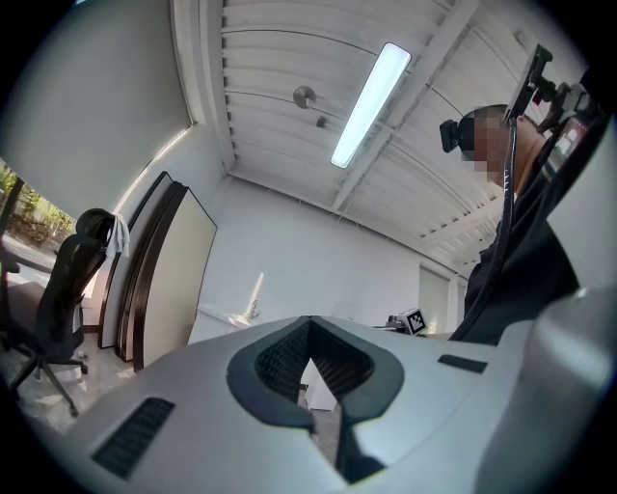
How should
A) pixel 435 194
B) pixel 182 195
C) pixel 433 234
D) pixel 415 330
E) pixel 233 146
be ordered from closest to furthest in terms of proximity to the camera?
pixel 415 330
pixel 182 195
pixel 435 194
pixel 233 146
pixel 433 234

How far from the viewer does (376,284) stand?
236.3 centimetres

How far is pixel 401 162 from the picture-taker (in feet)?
4.927

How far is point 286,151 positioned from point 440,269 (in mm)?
4229

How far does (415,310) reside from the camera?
0.347m

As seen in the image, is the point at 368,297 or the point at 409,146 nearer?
the point at 409,146

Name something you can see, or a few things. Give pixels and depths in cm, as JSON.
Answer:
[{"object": "cabinet", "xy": [219, 317], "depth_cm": 126.6}]

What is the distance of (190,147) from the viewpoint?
130.6cm

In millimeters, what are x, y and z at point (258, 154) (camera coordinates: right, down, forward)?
(-809, -1473, 2052)

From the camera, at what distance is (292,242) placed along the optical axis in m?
2.278

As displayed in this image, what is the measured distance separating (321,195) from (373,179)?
91.5 centimetres

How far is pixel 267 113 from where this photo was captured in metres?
1.403

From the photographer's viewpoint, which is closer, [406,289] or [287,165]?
[287,165]

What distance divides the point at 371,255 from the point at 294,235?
142.9cm

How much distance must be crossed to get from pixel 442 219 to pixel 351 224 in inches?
66.12

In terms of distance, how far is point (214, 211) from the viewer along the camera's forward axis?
6.927ft

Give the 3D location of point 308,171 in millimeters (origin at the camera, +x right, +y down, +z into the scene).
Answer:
(-21, -1174, 2127)

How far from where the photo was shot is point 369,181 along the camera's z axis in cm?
195.0
